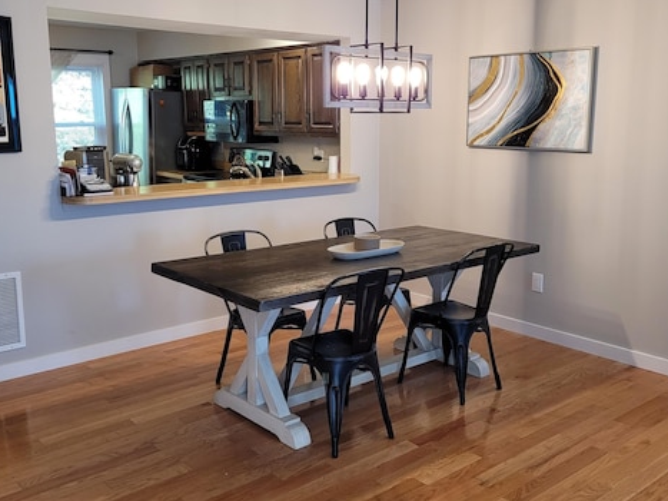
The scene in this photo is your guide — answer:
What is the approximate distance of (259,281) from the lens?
9.92 feet

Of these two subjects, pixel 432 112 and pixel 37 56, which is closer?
pixel 37 56

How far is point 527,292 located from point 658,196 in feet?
3.68

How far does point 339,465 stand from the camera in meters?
2.91

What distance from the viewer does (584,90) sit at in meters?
4.07

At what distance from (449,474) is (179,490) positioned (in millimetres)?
1135

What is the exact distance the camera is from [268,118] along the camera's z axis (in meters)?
6.13

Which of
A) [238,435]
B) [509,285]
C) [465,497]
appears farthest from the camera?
[509,285]

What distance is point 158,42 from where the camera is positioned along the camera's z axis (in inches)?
292

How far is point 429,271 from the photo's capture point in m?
3.32

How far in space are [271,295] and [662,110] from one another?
2544mm

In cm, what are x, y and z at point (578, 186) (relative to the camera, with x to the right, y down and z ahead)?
(156, -41, 421)

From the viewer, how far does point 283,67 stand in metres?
5.82

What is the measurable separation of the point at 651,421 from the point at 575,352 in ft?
3.20

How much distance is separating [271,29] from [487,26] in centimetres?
152

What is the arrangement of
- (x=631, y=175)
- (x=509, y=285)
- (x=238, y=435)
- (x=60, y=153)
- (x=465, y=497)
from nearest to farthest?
(x=465, y=497)
(x=238, y=435)
(x=631, y=175)
(x=509, y=285)
(x=60, y=153)

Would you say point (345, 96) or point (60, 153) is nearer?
point (345, 96)

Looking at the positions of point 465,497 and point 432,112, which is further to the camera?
point 432,112

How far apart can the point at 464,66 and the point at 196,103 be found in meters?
3.41

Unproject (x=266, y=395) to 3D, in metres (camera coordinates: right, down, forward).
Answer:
(-0.32, 0.69, 3.18)

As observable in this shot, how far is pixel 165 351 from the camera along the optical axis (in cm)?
431

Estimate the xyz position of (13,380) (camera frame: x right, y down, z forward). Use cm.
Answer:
(-186, 75, 382)

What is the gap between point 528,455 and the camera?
119 inches
